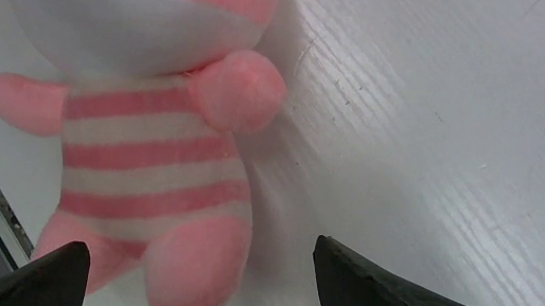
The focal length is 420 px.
Q1. How far must you still advance to be level with the toy at column 153, row 22, in cm?
A1. About 4.6cm

Q2. Is the gripper more to the left than the toy at column 153, row 22 is? Return a boolean.
A2. False

